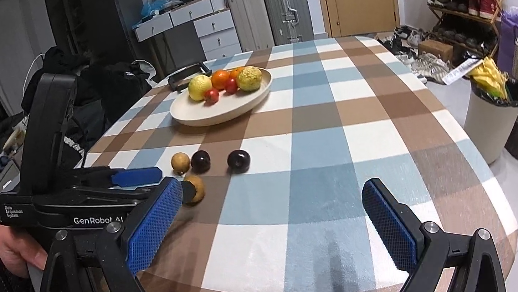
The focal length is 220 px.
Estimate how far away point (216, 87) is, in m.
0.434
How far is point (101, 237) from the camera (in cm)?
5.4
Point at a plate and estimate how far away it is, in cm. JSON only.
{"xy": [189, 112], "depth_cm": 38.9}
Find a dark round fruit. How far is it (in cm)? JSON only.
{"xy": [201, 159], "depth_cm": 24.0}
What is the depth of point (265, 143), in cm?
27.1
